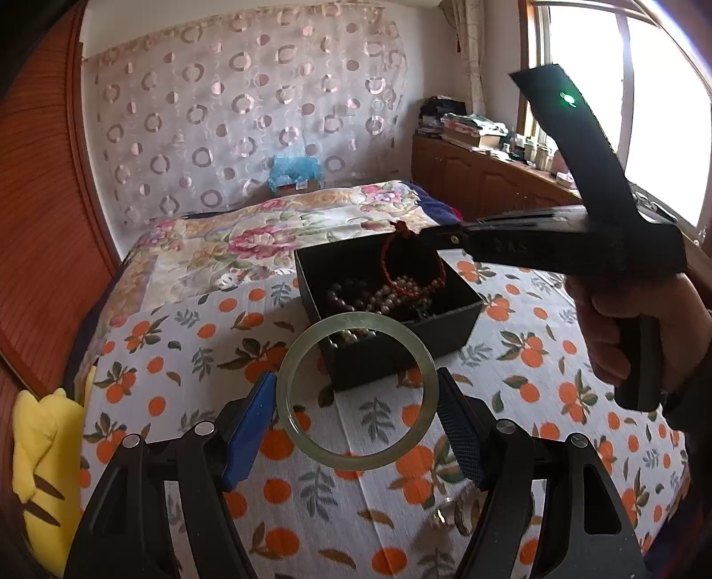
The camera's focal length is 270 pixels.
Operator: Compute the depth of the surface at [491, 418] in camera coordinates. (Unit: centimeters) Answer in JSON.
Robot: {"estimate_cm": 7.9}
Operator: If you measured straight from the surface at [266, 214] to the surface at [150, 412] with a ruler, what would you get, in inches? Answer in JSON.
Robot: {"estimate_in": 44.5}
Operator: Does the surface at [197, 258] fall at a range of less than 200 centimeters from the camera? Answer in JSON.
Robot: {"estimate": true}
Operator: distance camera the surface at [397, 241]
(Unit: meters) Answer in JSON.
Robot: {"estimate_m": 0.285}
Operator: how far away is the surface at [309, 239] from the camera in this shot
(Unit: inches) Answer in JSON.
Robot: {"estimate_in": 38.5}
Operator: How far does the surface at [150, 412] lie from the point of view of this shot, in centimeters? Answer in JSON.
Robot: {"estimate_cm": 17.7}
